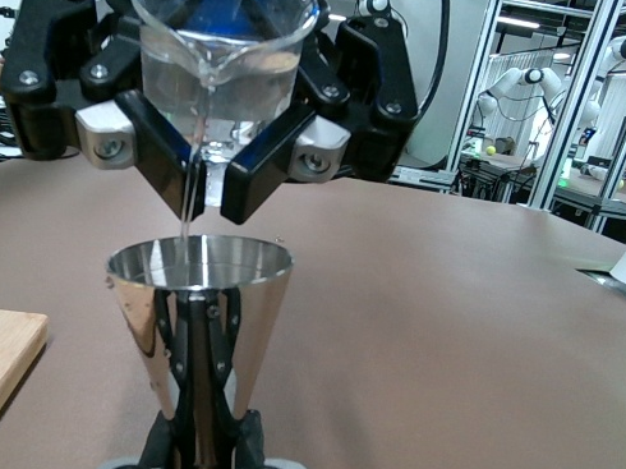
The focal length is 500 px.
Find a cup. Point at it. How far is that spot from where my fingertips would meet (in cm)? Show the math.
Where the fingertips would meet: at (208, 439), depth ≈ 16.4 cm
Cup: at (228, 17), depth ≈ 16.2 cm
Forward = object depth − fingertip depth = 16.2 − 16.4 = -0.2 cm
Right of the fingertips ≈ 0.7 cm
Down from the fingertips ≈ -13.9 cm
Total distance = √(forward² + right² + down²) = √((-0.2)² + 0.7² + (-13.9)²) = 13.9 cm
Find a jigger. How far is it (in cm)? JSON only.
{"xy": [199, 297], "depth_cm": 10.7}
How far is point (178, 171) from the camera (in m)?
0.152
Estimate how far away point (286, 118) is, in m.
0.165
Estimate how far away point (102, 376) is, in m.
0.298
